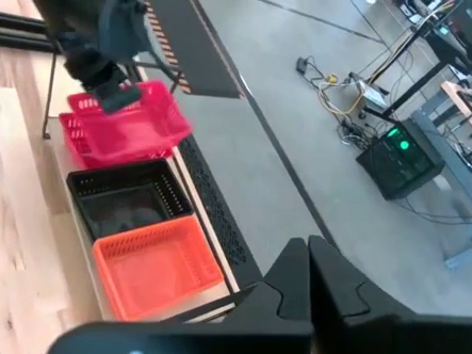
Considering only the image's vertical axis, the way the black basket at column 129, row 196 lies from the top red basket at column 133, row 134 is down.
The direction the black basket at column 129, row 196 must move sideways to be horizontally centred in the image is right.
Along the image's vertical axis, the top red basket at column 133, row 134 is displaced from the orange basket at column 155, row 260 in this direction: up.
